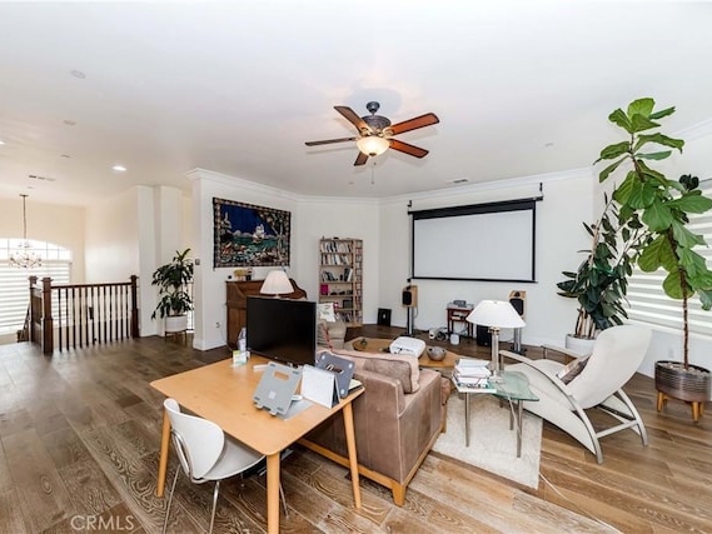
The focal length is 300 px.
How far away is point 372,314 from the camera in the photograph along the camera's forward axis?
668 centimetres

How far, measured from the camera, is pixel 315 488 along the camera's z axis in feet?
6.20

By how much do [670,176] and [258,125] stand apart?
454cm

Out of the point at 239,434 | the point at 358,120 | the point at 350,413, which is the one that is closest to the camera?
the point at 239,434

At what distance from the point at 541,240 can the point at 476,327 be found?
1.78 metres

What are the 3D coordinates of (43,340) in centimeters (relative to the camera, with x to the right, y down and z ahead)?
(-483, 114, 464)

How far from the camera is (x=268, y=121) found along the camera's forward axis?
118 inches

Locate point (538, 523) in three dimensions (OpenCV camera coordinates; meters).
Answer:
(0.99, 1.40, 1.63)

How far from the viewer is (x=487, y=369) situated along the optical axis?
2442mm

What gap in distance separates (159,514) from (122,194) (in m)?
6.36

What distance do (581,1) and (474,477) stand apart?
9.44ft

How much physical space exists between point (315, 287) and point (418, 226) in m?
2.51

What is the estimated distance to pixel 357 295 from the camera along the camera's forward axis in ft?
21.1

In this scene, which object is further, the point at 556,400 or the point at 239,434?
the point at 556,400

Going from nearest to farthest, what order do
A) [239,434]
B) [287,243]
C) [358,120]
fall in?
[239,434] → [358,120] → [287,243]

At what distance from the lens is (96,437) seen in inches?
95.8

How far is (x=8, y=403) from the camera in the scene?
2.98 meters

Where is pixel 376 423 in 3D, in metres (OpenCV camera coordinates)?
(0.12, 0.93, 1.78)

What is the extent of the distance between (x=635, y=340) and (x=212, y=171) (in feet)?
17.4

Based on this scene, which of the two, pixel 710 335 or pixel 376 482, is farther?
pixel 710 335

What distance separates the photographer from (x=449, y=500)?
179cm

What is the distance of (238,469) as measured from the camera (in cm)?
151

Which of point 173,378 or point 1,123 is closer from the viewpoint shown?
point 173,378
